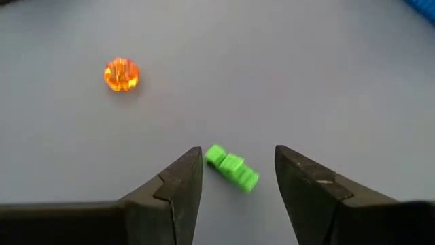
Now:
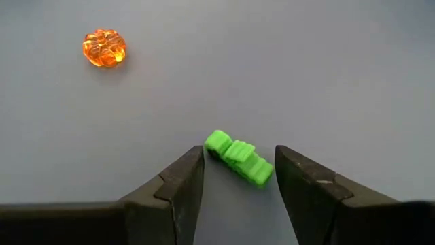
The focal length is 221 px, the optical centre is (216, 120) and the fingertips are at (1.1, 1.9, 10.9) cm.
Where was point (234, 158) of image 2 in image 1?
[228, 169]
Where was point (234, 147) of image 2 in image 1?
[228, 159]
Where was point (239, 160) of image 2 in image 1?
[231, 170]
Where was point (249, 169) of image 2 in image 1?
[239, 178]
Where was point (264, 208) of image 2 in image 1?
[254, 212]
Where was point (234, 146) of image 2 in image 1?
[228, 159]
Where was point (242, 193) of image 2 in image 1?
[234, 198]
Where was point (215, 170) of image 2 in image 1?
[211, 176]
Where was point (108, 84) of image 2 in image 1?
[123, 105]
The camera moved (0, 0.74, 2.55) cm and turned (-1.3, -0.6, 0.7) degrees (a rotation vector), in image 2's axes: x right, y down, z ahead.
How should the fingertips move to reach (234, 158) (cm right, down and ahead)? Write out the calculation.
Same point in image 1: (228, 169)
Lens distortion: small
With the camera's turn undone = (228, 169) rotated by (1.3, 0.6, -0.7) degrees = (231, 164)
Shift in y = 164 - 158 = 6 px, too small to triangulate
Depth ≈ 9.4 cm
Right of the camera = (x - centre x) × depth / focal length = (234 - 216) × 9.4 / 221 = 0.8 cm
Down from the camera = (y - centre y) × depth / focal length = (158 - 120) × 9.4 / 221 = 1.6 cm
From the fingertips = (right, down, depth) - fingertips = (0.8, 1.6, 9.4) - (1.1, 1.9, 10.9) = (-0.3, -0.3, -1.5) cm
Between the fingers? yes
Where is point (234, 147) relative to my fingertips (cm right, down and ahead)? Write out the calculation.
Same point in image 1: (228, 159)
Lens distortion: small
With the camera's turn undone = (228, 159) rotated by (1.3, 0.6, -0.7) degrees = (231, 154)
Shift in y = 154 - 147 = 7 px, too small to triangulate
Depth ≈ 9.6 cm
Right of the camera = (x - centre x) × depth / focal length = (234 - 216) × 9.6 / 221 = 0.8 cm
Down from the camera = (y - centre y) × depth / focal length = (147 - 120) × 9.6 / 221 = 1.2 cm
From the fingertips = (right, down, depth) - fingertips = (0.8, 1.2, 9.6) - (1.1, 1.9, 10.9) = (-0.3, -0.7, -1.3) cm
Between the fingers? maybe
